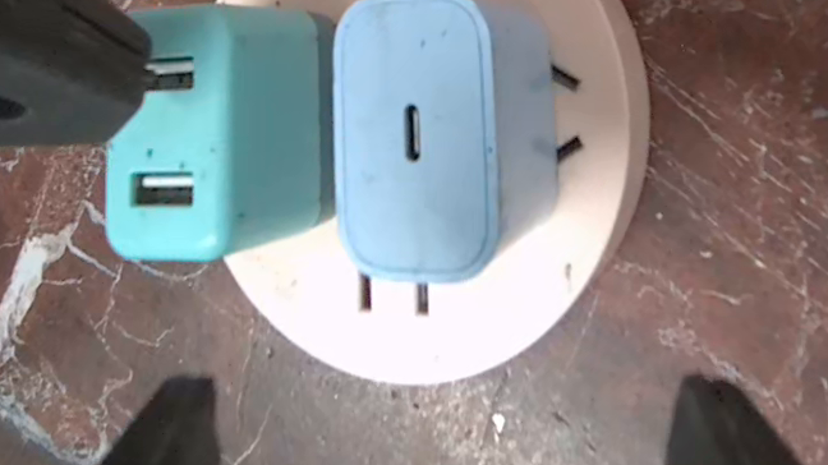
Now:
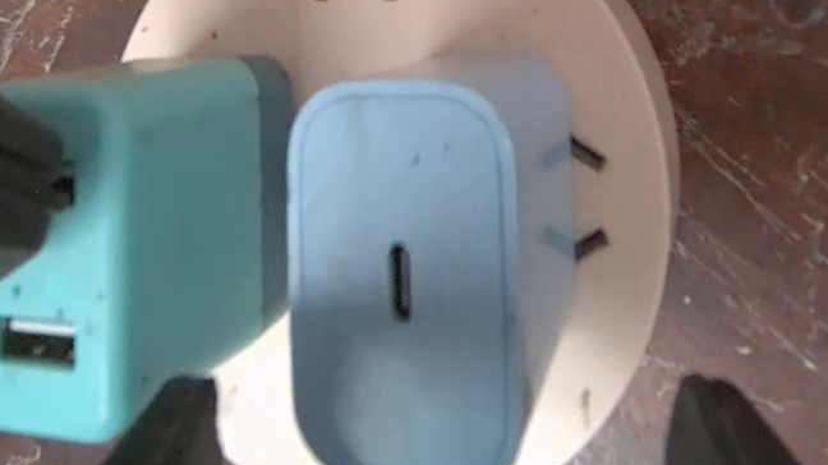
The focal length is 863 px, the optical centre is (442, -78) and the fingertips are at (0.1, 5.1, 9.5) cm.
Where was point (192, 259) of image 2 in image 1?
[273, 141]
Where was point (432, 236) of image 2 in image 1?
[434, 97]
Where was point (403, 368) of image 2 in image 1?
[414, 192]
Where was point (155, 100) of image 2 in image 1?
[246, 19]
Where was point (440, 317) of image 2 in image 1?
[440, 154]
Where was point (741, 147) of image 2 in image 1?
[699, 87]
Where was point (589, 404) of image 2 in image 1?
[571, 274]
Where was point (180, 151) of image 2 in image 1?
[264, 58]
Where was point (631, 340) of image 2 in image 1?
[601, 222]
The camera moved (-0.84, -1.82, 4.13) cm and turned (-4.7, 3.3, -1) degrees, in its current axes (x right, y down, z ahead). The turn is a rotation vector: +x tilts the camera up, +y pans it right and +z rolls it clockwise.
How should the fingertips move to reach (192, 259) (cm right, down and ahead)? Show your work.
In image 1: (273, 141)
Lens distortion: small
Without the rotation = (273, 141) rotated by (4.7, -3.3, 1) degrees = (221, 66)
Disparity in y = 66 - 259 = -193 px
Pixels from centre = 66 - (-78) = 144 px
Depth = (focal length · move down - pixels from centre · move ahead) / disparity = (863 · (-1.82) - 144 · 4.13) / (-193) = (-1570.66 - 594.72) / (-193) = -2165.38 / (-193) = 11.2 cm
Right of the camera ≈ -3.2 cm
Down from the camera ≈ 4.1 cm
From the fingertips = (right, down, depth) - fingertips = (-3.2, 4.1, 11.2) - (0.1, 5.1, 9.5) = (-3.3, -1.0, 1.7) cm
Between the fingers? no
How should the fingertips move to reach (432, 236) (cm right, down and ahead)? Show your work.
In image 1: (434, 97)
Lens distortion: small
Without the rotation = (434, 97) rotated by (4.7, -3.3, 1) degrees = (382, 24)
Disparity in y = 24 - 236 = -212 px
Pixels from centre = 24 - (-78) = 102 px
Depth = (focal length · move down - pixels from centre · move ahead) / disparity = (863 · (-1.82) - 102 · 4.13) / (-212) = (-1570.66 - 421.26) / (-212) = -1991.92 / (-212) = 9.4 cm
Right of the camera ≈ -0.1 cm
Down from the camera ≈ 3.2 cm
From the fingertips = (right, down, depth) - fingertips = (-0.1, 3.2, 9.4) - (0.1, 5.1, 9.5) = (-0.2, -1.9, -0.1) cm
Between the fingers? maybe
